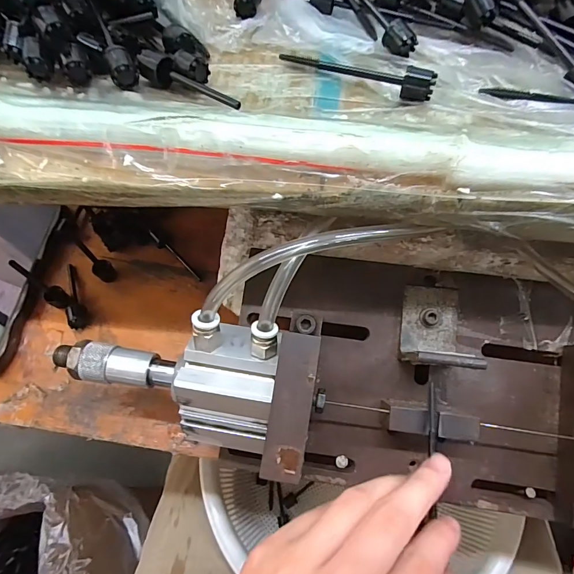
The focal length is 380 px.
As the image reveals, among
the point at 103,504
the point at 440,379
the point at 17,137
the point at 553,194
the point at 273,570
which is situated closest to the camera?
the point at 273,570

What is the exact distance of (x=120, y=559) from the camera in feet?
1.635

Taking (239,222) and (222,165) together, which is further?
(239,222)

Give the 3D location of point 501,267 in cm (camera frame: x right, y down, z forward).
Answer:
(15.2, -1.4, 27.0)

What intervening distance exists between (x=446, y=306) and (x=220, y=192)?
0.159m

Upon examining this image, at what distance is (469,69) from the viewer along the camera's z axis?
0.211 m

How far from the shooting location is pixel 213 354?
20.0 cm

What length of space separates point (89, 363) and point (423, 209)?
0.202 m

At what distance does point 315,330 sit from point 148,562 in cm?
36.5

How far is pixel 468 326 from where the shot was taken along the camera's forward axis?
0.816ft

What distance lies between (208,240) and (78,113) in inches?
6.38

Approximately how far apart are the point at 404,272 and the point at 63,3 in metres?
0.252

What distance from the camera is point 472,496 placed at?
230 mm

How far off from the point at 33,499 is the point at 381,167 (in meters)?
0.580

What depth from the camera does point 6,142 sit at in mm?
195

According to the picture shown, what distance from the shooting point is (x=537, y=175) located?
0.170 metres

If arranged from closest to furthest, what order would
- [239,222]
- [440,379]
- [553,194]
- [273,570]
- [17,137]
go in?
[273,570], [553,194], [17,137], [440,379], [239,222]

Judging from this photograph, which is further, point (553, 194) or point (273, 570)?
point (553, 194)

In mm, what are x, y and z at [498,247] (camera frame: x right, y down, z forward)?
(156, -29, 282)

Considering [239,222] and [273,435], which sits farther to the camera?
[239,222]

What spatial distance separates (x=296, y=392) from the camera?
0.182 meters

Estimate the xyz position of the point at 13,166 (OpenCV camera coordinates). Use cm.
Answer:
(-13.9, -6.1, 19.6)

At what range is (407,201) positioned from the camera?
18.1 cm
